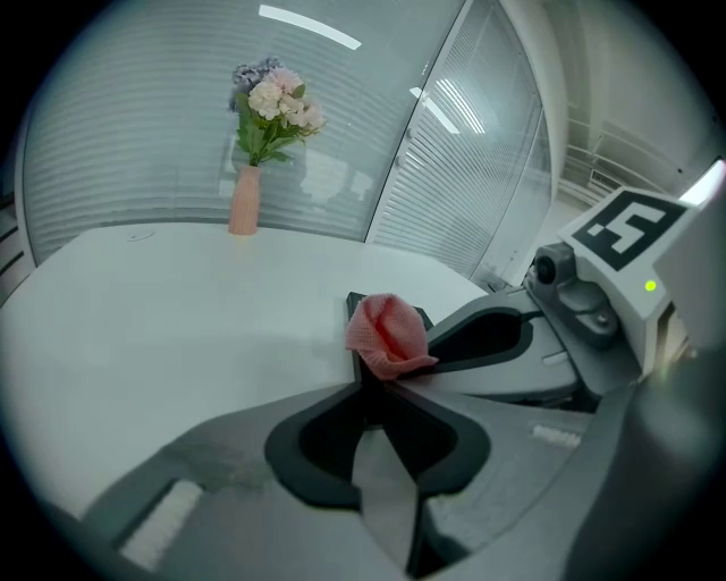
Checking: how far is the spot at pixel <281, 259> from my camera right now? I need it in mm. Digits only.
252
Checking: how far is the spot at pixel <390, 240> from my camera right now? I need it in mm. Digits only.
605
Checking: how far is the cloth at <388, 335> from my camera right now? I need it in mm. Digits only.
98
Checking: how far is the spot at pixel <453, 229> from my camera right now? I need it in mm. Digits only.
758
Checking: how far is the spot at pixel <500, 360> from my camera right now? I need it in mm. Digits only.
76
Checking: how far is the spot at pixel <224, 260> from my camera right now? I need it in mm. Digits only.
194
